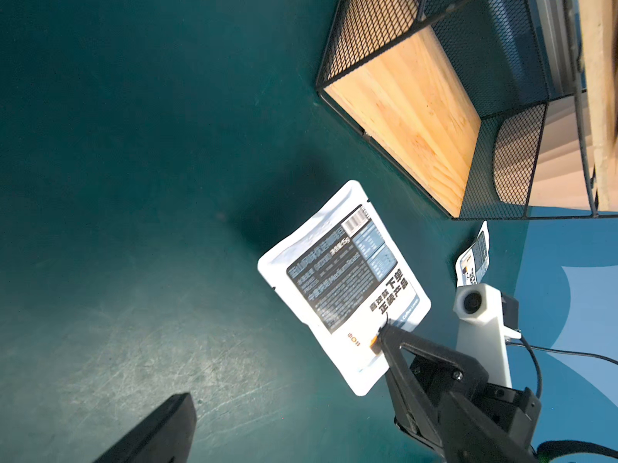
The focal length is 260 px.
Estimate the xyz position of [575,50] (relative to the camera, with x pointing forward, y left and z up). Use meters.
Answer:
(0.140, -0.144, 0.091)

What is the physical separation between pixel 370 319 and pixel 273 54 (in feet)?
0.654

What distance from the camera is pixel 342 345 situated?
0.174 m

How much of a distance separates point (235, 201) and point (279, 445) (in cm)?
20.9

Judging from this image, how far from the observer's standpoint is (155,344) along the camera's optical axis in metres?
0.168

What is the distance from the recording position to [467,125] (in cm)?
37.0

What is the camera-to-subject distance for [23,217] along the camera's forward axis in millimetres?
131

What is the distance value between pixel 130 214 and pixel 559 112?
1.928 feet

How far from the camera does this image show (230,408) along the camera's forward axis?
0.659ft

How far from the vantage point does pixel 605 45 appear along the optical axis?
0.143 metres

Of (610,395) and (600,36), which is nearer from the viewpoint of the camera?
(600,36)

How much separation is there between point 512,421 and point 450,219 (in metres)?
0.286

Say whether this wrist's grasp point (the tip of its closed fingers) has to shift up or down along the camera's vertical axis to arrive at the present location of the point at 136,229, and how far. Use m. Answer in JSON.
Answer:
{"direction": "up", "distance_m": 0.056}

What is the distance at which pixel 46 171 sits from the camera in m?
0.135

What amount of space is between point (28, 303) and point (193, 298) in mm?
78

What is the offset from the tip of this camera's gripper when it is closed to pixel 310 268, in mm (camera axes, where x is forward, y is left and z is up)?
(76, 2, 32)

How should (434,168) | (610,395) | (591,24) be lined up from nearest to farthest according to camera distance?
(591,24) → (434,168) → (610,395)

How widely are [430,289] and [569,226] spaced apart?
51.7 cm

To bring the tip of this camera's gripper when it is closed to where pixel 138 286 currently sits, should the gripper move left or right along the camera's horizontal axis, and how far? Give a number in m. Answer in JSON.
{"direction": "left", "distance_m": 0.107}

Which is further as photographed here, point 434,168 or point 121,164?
point 434,168

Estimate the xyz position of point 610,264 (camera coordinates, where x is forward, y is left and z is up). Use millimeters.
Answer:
(552, -673, -69)

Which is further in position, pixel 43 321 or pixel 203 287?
pixel 203 287

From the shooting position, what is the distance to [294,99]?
0.714 ft

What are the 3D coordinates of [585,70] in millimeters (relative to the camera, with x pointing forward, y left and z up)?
(151, -162, 88)

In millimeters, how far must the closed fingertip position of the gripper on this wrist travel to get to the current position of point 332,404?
214

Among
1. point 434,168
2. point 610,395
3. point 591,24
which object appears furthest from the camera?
point 610,395

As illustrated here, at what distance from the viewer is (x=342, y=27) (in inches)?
8.91
